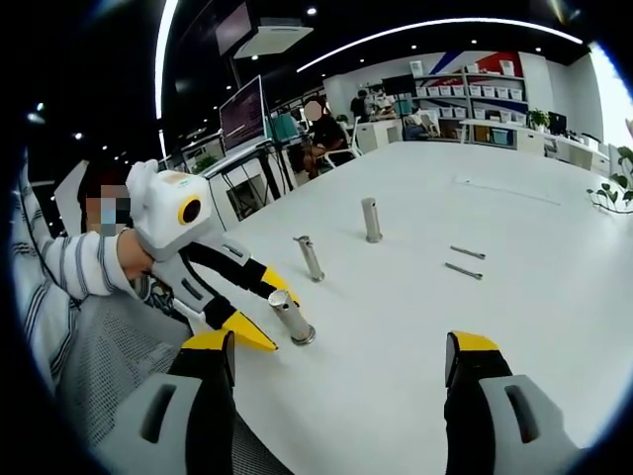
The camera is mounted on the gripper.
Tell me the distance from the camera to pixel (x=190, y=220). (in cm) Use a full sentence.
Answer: From the viewpoint of this photo, pixel (x=190, y=220) is 15.2 cm away.
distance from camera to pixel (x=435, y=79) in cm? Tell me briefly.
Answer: The depth of pixel (x=435, y=79) is 353.2 cm.
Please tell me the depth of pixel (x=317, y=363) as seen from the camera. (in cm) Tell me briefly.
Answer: By my estimate, pixel (x=317, y=363) is 17.3 cm from the camera.
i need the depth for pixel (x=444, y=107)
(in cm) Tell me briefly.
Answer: The depth of pixel (x=444, y=107) is 385.3 cm.
